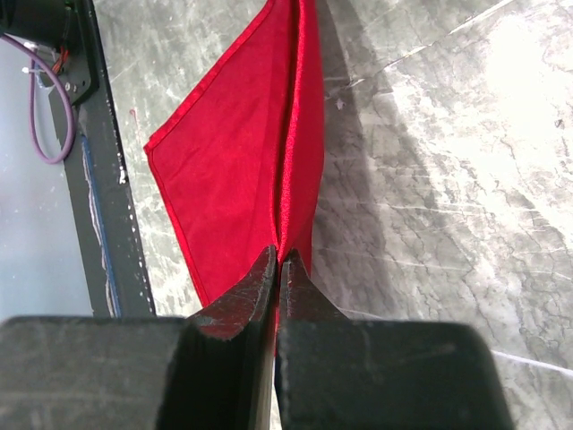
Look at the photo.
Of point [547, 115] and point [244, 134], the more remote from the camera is point [244, 134].
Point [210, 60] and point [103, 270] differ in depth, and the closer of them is point [210, 60].
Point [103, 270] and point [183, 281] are 5.3 inches apart.
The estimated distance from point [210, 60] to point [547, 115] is 10.0 inches.
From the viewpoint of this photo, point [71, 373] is 1.2 inches away.
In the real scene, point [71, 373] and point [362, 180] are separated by 8.4 inches, point to point.
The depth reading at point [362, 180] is 9.1 inches.
